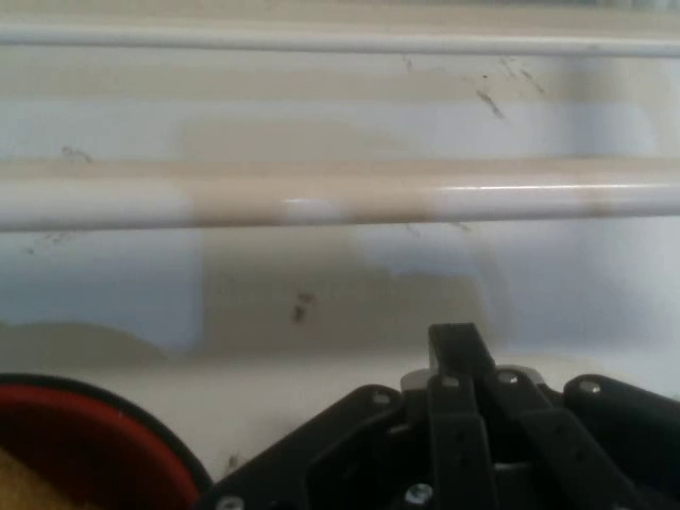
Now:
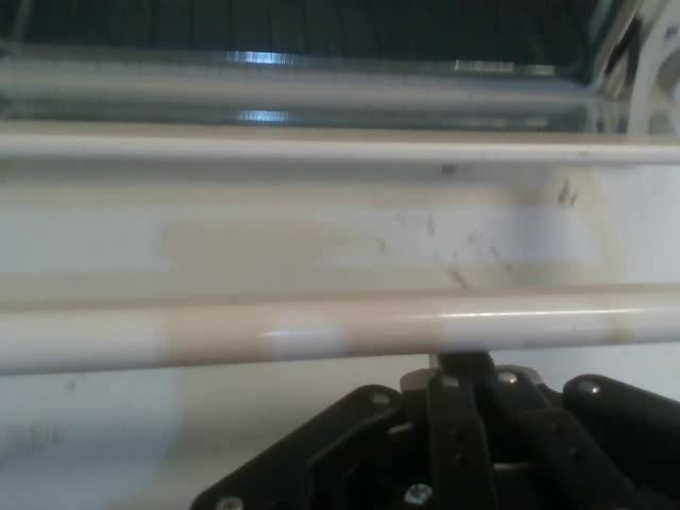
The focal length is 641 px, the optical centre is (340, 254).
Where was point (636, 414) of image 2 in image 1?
on the gripper
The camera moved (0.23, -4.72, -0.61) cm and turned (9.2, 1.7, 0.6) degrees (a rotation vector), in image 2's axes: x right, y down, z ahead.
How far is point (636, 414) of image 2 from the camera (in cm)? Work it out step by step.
Same point in image 1: it moves with the camera, so can't triangulate
Estimated depth ≈ 12.9 cm
